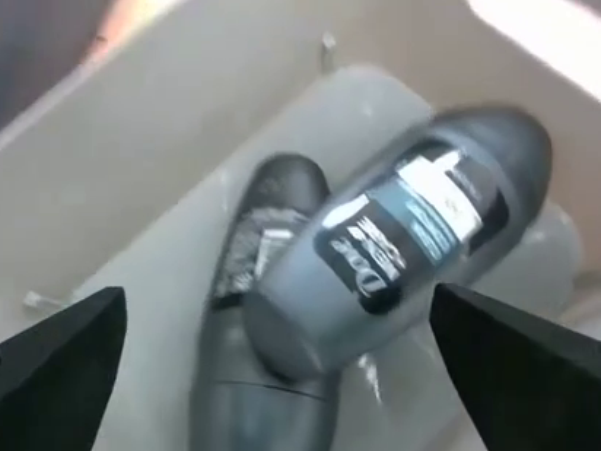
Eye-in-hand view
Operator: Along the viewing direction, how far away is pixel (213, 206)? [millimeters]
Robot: Roughly 184 mm.
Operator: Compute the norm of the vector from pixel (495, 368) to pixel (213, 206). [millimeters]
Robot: Roughly 122 mm.
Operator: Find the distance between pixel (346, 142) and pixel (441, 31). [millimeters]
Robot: Roughly 50 mm.
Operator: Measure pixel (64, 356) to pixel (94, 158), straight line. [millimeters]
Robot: Roughly 77 mm.
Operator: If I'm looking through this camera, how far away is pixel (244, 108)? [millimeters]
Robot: Roughly 173 mm.
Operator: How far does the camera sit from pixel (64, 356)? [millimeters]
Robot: Roughly 72 mm.
